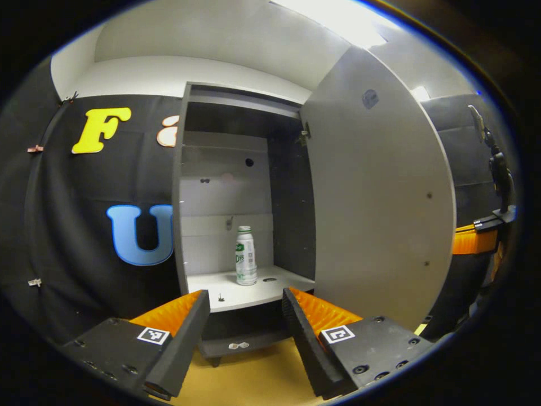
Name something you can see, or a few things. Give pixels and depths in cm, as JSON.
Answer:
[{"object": "grey cabinet", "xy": [236, 169], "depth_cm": 69.0}, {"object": "green label", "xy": [246, 264], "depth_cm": 50.2}]

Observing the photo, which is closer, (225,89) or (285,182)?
(225,89)

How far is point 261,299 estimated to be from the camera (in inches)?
15.11

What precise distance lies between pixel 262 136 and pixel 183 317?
76.4 centimetres

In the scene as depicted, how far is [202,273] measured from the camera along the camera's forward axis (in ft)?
1.913

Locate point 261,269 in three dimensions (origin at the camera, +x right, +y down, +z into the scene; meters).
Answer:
(-0.026, 0.284, 0.635)

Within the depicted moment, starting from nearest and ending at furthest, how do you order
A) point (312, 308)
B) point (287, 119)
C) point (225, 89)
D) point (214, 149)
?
point (312, 308) → point (225, 89) → point (287, 119) → point (214, 149)

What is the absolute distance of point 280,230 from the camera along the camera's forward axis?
2.205 feet

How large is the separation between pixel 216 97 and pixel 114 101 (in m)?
0.799

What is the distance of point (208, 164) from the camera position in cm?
63.9

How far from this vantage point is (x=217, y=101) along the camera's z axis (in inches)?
16.08

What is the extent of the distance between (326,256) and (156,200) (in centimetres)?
70.4

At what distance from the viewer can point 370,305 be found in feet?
0.973

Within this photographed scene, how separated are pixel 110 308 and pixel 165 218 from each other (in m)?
0.621

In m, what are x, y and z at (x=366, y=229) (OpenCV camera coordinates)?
(0.206, 0.062, 0.344)

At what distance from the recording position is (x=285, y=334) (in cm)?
43.3

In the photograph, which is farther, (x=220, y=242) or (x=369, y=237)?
(x=220, y=242)

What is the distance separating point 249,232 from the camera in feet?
1.770
